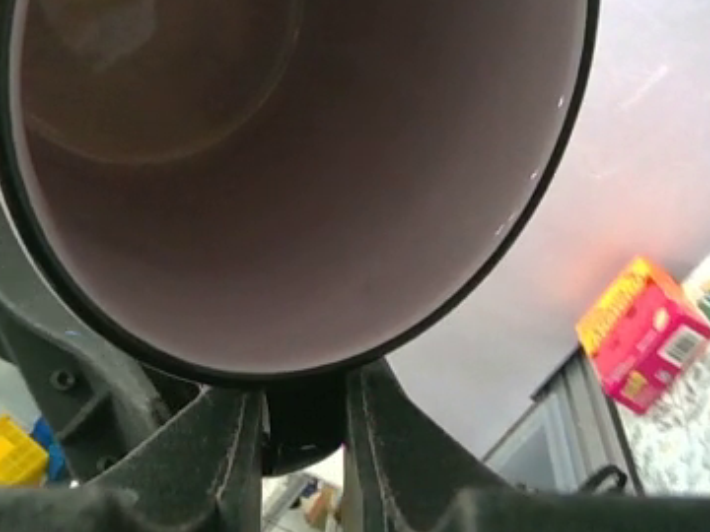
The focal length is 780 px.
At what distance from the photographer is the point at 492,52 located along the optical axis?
5.11 inches

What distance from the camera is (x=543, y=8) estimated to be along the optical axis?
120 mm

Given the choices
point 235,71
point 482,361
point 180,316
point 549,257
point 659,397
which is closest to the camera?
point 180,316

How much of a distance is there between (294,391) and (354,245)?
28 mm

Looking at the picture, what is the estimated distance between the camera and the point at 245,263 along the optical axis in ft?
0.449

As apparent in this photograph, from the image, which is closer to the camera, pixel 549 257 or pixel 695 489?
pixel 695 489

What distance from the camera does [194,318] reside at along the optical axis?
116 millimetres

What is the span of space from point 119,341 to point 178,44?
0.090 meters

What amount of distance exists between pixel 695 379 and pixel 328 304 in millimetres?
653

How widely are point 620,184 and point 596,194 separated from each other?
2.5 centimetres

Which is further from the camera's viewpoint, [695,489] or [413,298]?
[695,489]

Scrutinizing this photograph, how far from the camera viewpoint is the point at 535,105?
12.3cm

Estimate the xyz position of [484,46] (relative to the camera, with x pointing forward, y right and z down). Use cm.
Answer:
(13.1, 2.2, -3.7)

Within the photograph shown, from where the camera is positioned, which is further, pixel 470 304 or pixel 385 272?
pixel 470 304

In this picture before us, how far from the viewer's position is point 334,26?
0.161m

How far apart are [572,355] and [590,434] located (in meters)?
0.125

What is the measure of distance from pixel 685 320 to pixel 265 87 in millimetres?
617

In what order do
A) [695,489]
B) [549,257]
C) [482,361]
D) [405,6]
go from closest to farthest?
[405,6] < [695,489] < [549,257] < [482,361]

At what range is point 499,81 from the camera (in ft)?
0.422

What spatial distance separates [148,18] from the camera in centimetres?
16.3

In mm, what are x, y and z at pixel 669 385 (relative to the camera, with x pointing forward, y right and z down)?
(723, 287, 109)

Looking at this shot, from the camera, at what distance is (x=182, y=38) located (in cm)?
16.7

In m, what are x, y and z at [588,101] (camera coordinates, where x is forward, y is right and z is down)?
(0.763, 0.228, -0.161)
